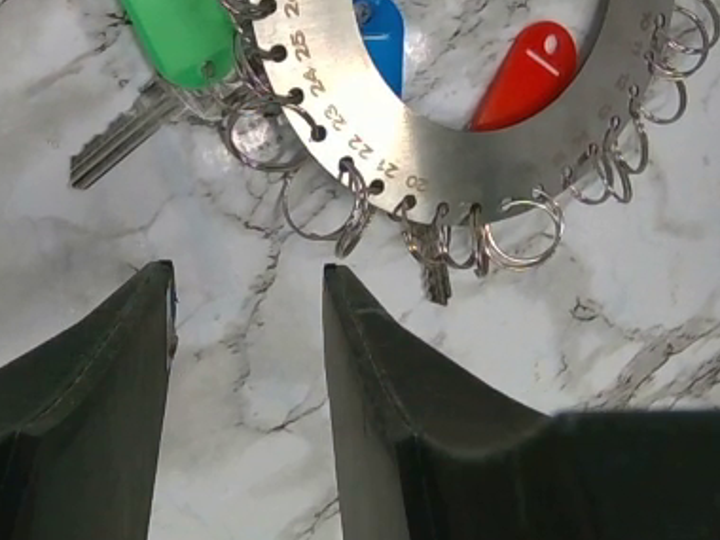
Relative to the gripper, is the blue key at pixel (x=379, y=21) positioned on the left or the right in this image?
right
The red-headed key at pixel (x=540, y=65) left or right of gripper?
right
